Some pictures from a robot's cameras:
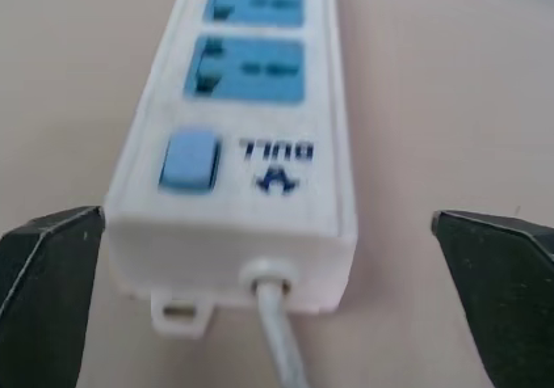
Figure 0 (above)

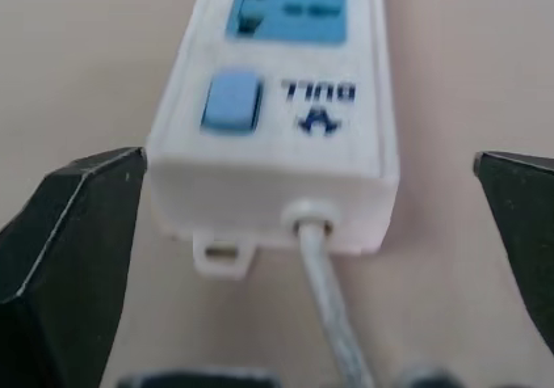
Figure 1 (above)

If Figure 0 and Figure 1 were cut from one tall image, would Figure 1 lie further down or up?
Down
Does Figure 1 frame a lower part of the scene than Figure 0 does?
Yes
